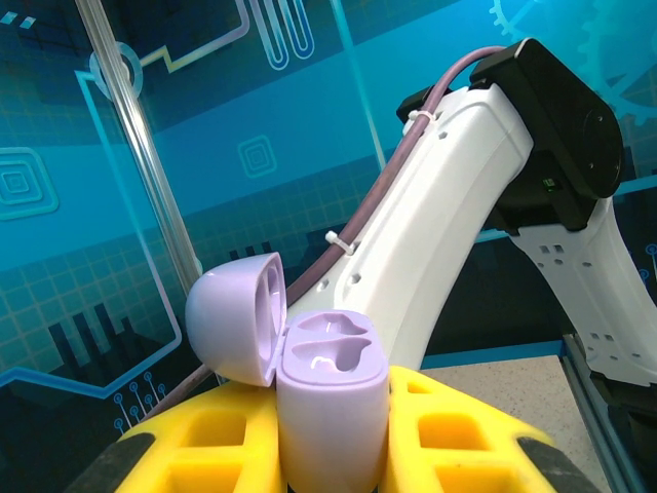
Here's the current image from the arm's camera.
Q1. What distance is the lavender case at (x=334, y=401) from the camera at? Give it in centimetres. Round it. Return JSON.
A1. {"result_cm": 6}

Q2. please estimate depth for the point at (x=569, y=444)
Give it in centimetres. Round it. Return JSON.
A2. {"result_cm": 47}

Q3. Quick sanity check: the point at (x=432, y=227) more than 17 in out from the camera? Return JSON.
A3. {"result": false}

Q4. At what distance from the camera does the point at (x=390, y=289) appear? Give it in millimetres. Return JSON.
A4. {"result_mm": 173}

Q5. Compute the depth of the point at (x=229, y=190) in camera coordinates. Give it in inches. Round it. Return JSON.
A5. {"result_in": 34}

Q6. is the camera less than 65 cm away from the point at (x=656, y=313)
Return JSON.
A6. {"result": true}

